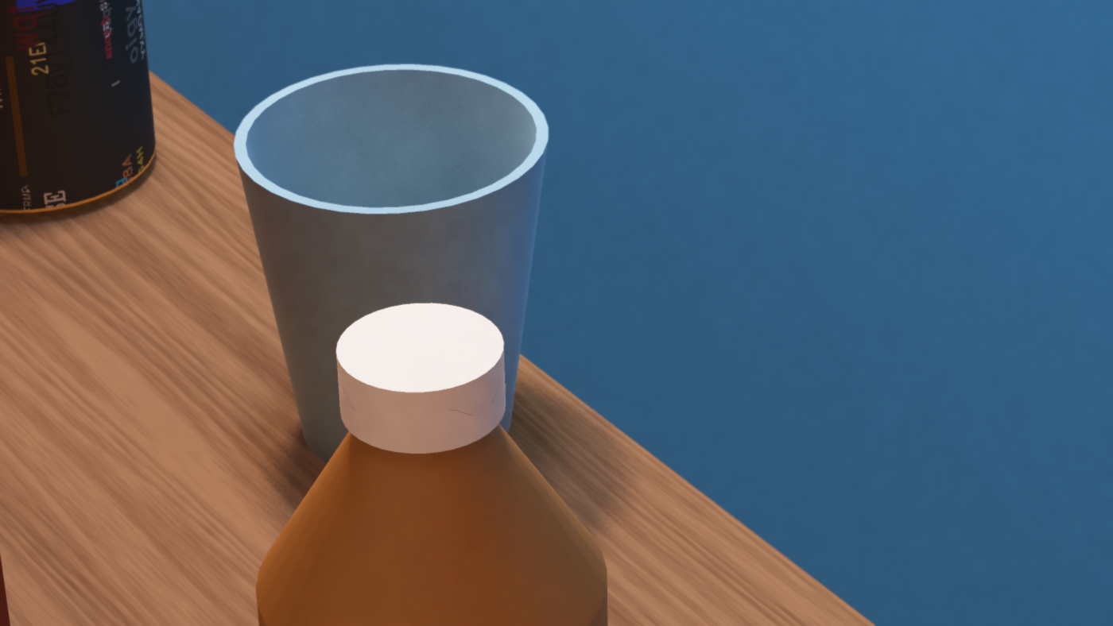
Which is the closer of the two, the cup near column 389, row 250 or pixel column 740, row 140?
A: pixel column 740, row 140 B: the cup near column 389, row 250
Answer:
B
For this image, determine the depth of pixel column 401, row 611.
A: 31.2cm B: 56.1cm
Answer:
B
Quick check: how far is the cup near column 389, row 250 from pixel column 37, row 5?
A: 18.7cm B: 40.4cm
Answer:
A
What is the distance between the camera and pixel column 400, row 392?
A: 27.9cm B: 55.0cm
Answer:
B
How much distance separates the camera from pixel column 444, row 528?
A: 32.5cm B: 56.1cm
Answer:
B
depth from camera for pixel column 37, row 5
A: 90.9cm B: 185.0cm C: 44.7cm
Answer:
A
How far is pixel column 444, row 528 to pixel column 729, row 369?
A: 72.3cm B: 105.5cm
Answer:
A
